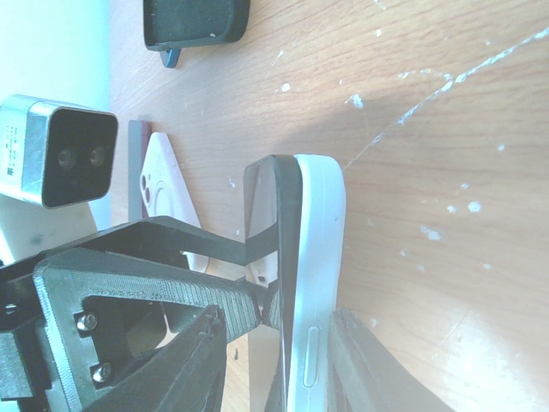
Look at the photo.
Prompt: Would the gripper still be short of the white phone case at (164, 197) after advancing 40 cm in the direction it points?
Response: No

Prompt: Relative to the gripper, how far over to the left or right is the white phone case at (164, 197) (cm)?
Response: Left 9.9 cm

